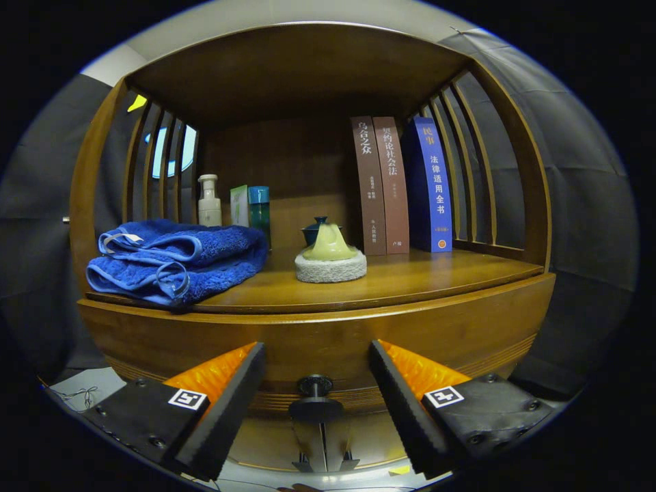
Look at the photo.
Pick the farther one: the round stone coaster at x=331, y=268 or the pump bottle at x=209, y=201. the pump bottle
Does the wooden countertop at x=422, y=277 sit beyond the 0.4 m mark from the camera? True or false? false
